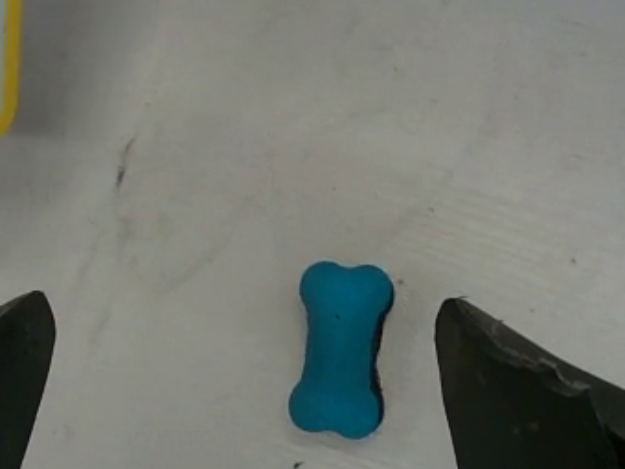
Input: Next: the surface at (478,339) or the surface at (287,52), which is closer to the camera?
Output: the surface at (478,339)
Input: distance camera the surface at (442,114)
Output: 33 centimetres
Input: What's the camera's distance to the surface at (502,234)?
Output: 32 centimetres
Input: Tell me the distance from the viewpoint to the surface at (443,418).
Output: 31 centimetres
Input: What's the z-distance of the surface at (511,162) from the camera?
Output: 32 centimetres
Input: I'd like to know the distance between the surface at (442,114) and the surface at (502,234).
Output: 6 centimetres
Input: From this vantage point, how far off is the surface at (269,19)?
Output: 35 centimetres
